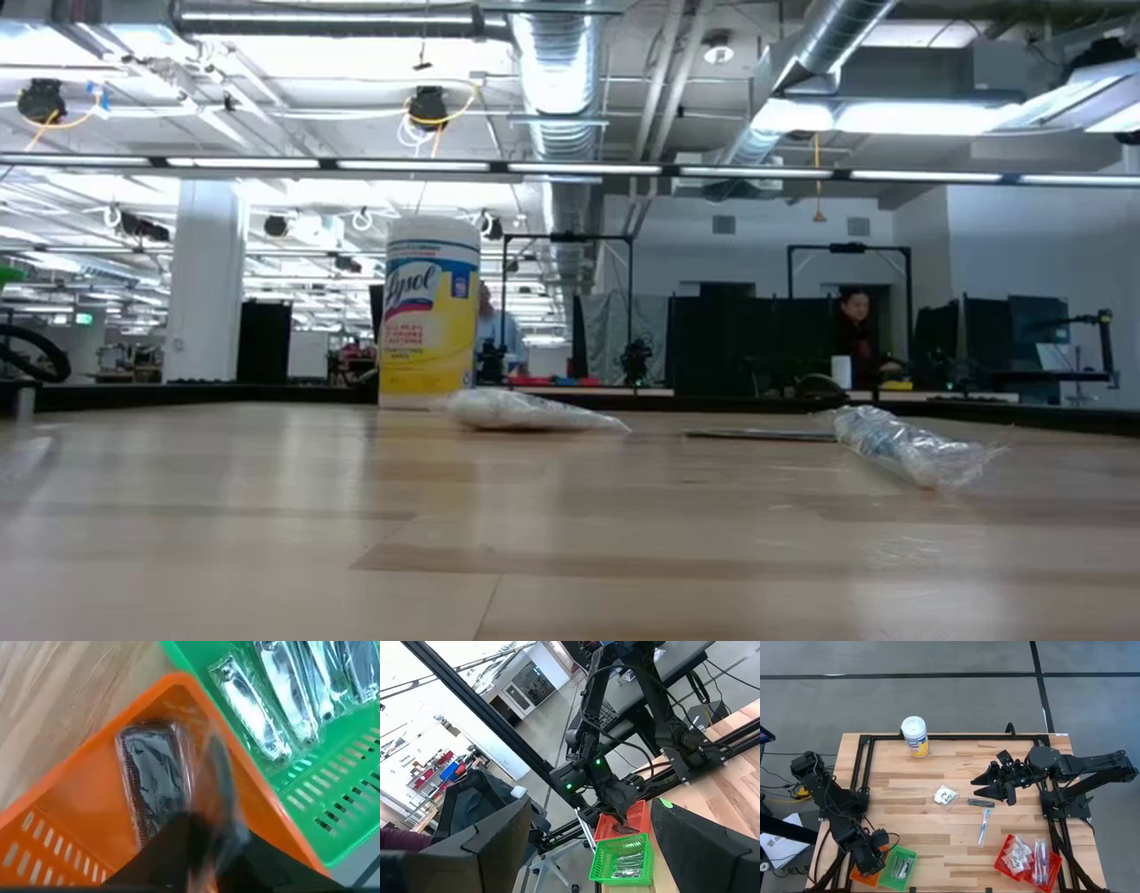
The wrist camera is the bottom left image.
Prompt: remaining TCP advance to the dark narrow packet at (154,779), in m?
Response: About 0.046 m.

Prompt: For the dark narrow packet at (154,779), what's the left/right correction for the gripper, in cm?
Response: It comes to 2.1 cm to the left.

